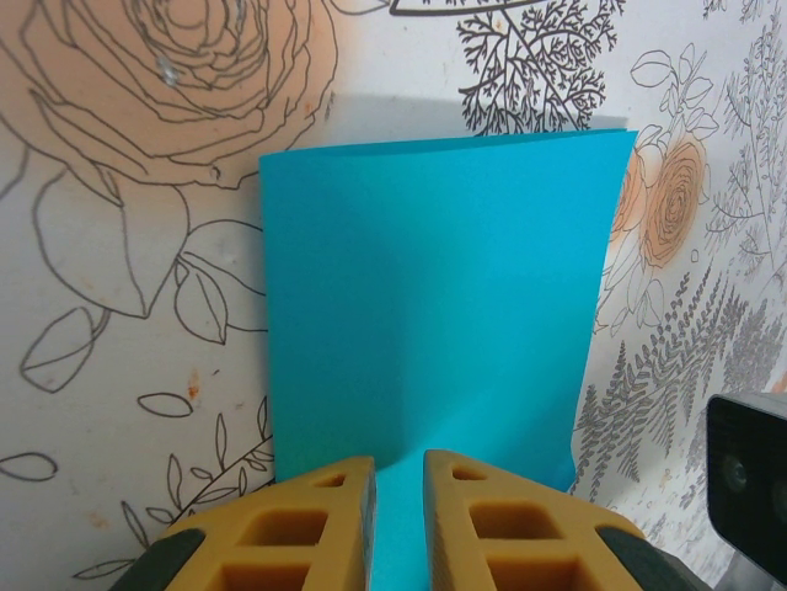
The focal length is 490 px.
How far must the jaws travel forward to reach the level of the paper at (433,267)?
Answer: Close to 0.4 inches.
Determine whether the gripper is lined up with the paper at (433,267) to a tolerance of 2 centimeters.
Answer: no
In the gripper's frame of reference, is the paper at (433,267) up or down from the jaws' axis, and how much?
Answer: Go 1.6 inches up.
